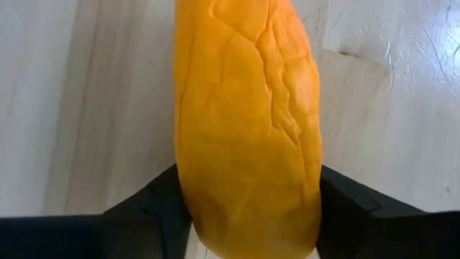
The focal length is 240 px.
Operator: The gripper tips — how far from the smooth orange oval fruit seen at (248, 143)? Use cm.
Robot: 4.5 cm
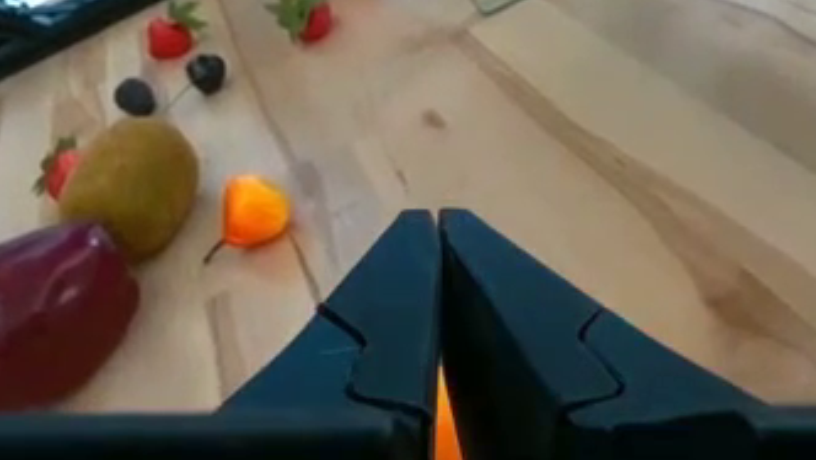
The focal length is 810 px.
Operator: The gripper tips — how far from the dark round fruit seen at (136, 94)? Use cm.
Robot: 43.6 cm
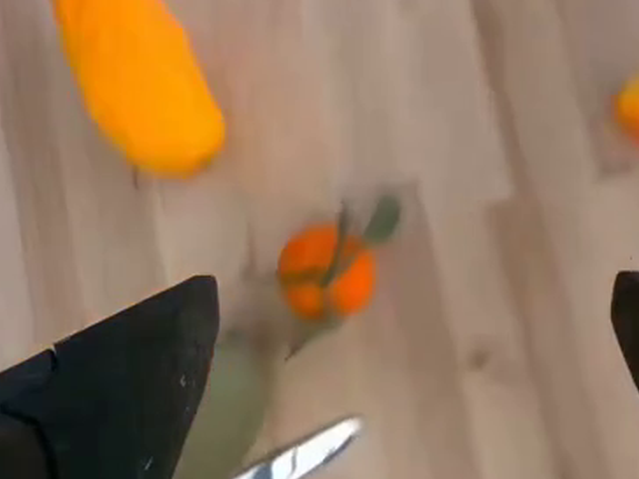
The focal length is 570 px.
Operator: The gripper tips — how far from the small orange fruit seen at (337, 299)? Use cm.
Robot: 14.6 cm
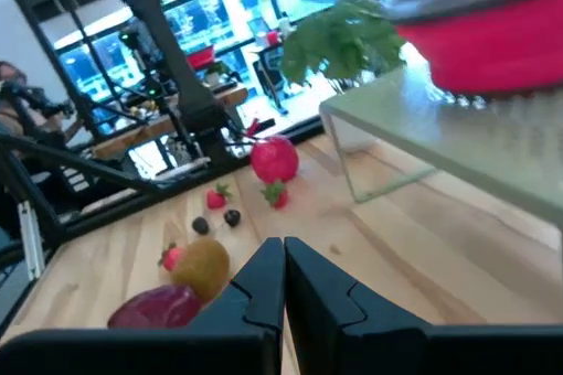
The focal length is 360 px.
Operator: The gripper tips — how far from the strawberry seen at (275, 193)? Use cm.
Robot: 40.6 cm
